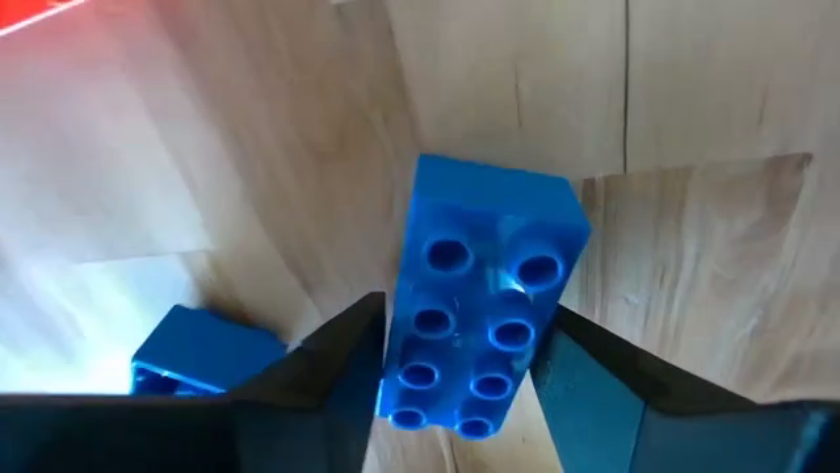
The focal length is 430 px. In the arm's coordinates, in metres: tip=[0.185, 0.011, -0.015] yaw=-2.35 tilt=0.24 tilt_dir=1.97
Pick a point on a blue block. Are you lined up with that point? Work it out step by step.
Blue block: pixel (496, 231)
Spot straight below the gripper: (462, 314)
Offset right in the picture ≈ 0.005 m
Offset up in the picture ≈ 0.036 m
Picture right, in the arm's axes = (cos(yaw), sin(yaw)) = (cos(-2.35), sin(-2.35)) = (-0.703, -0.711)
Picture up, in the arm's axes = (-sin(yaw), cos(yaw)) = (0.711, -0.703)
Move = offset right · picture right + offset up · picture up = 0.005 · (-0.703, -0.711) + 0.036 · (0.711, -0.703) = (0.022, -0.029) m
Target = tip + move = (0.185, 0.011) + (0.022, -0.029) = (0.207, -0.018) m
Length of the move = √(0.022² + (-0.029)²) = 0.036 m
Lined up (within 0.02 m)? 0.036 ≥ 0.02, so no
